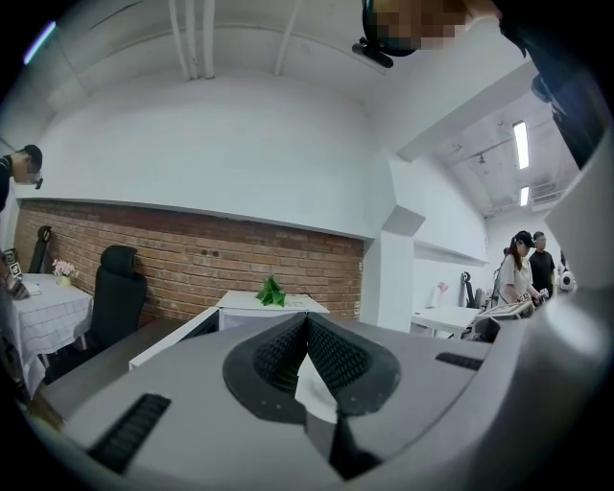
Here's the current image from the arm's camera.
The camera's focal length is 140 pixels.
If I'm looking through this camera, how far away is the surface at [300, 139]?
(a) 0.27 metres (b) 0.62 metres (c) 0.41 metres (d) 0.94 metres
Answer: (d) 0.94 metres
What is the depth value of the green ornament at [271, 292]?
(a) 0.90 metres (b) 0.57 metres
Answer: (b) 0.57 metres
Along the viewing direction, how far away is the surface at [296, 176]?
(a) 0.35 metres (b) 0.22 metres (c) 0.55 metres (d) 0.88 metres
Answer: (d) 0.88 metres
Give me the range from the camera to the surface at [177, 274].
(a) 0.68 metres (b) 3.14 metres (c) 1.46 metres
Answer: (a) 0.68 metres
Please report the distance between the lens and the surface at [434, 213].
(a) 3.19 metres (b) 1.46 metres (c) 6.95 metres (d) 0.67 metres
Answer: (b) 1.46 metres
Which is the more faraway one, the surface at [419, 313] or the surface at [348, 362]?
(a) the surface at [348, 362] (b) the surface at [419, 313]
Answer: (b) the surface at [419, 313]
